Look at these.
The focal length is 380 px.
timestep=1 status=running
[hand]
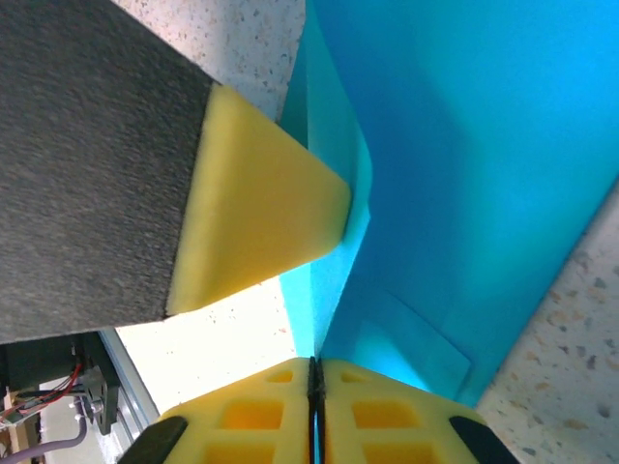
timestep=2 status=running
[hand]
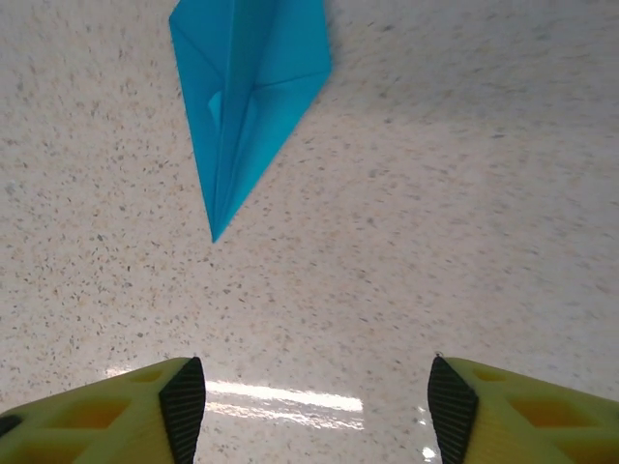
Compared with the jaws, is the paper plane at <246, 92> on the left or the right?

Left.

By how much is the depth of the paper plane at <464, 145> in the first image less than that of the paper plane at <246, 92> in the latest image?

16.0 centimetres.

